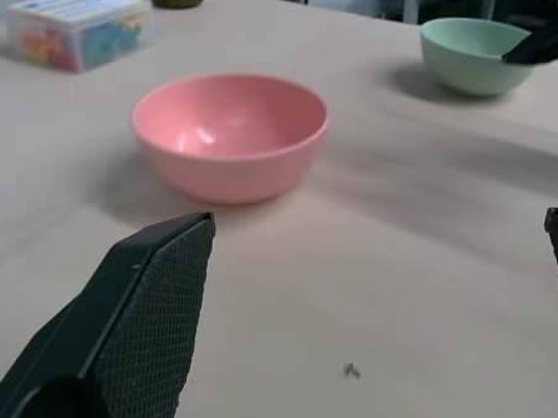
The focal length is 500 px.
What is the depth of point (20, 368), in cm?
5.7
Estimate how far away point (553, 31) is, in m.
0.31
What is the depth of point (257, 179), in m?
0.31
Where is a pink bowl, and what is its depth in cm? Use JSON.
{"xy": [227, 138], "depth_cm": 39.4}
